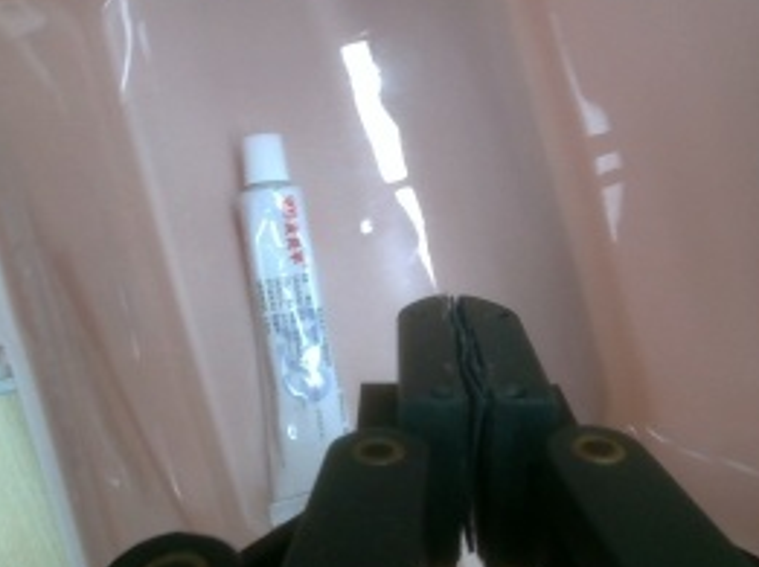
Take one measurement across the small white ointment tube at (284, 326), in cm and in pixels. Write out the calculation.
Real span ≈ 2.3 cm
Endpoints: (258, 329), (325, 322)
Apparent span = √((325 - 258)² + (329 - 322)²) = 67 px
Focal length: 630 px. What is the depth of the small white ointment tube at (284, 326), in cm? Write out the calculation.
Depth = focal length · real span / apparent span = 630 · 2.3 / 67 = 21.6 cm
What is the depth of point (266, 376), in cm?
22.3
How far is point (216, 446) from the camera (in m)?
0.225
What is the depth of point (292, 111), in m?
0.228
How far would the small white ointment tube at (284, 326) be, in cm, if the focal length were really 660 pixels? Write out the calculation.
Depth = focal length · real span / apparent span = 660 · 2.3 / 67 = 22.7 cm
